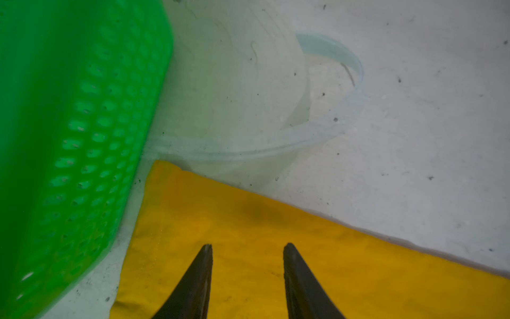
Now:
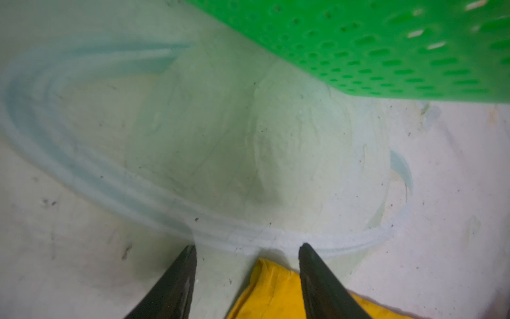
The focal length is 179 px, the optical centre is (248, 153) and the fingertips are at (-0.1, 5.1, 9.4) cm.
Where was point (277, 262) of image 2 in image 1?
[177, 164]
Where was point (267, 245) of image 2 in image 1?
[164, 151]
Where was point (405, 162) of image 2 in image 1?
[331, 40]
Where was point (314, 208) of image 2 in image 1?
[205, 114]
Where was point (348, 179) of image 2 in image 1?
[240, 80]
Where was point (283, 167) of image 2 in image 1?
[164, 87]
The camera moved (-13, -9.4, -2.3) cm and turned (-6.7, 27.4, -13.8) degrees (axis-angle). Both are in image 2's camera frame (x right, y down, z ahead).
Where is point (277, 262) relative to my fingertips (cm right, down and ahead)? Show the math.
Same point in image 1: (177, 164)
Lens distortion: small
Without the rotation = (177, 164) rotated by (6.7, -27.4, 13.8) degrees = (44, 105)
Parallax in x = 44 - 277 = -233 px
Pixels from centre = 44 - 248 = -204 px
Depth = (focal length * move right - pixels from centre * move ahead) / parallax = (179 * (-13) - (-204) * (-2.3)) / (-233) = (-2327 - 469.2) / (-233) = -2796.2 / (-233) = 12.0 cm
Right of the camera ≈ 1.9 cm
Down from the camera ≈ 6.8 cm
From the fingertips = (right, down, depth) - fingertips = (1.9, 6.8, 12.0) - (-0.1, 5.1, 9.4) = (2.0, 1.7, 2.6) cm
If I closed now, would that point be between the fingertips? no
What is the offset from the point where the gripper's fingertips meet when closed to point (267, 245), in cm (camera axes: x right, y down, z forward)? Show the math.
Same point in image 1: (164, 151)
Lens distortion: small
Without the rotation = (164, 151) rotated by (6.7, -27.4, 13.8) degrees = (20, 79)
Parallax in x = 20 - 267 = -247 px
Pixels from centre = 20 - 248 = -228 px
Depth = (focal length * move right - pixels from centre * move ahead) / parallax = (179 * (-13) - (-228) * (-2.3)) / (-247) = (-2327 - 524.4) / (-247) = -2851.4 / (-247) = 11.5 cm
Right of the camera ≈ 1.2 cm
Down from the camera ≈ 5.5 cm
From the fingertips = (right, down, depth) - fingertips = (1.2, 5.5, 11.5) - (-0.1, 5.1, 9.4) = (1.3, 0.4, 2.1) cm
If I closed now, would that point be between the fingertips? no
